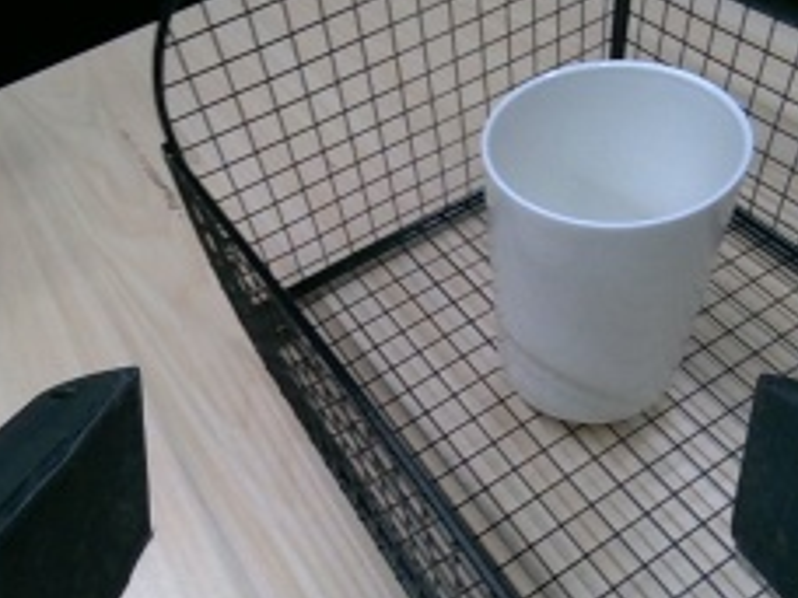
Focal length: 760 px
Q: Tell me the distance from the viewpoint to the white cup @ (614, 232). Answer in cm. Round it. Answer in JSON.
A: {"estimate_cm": 19}
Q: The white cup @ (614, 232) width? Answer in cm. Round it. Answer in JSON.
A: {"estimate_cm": 7}
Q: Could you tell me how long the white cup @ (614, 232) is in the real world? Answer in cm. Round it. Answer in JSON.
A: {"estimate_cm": 11}
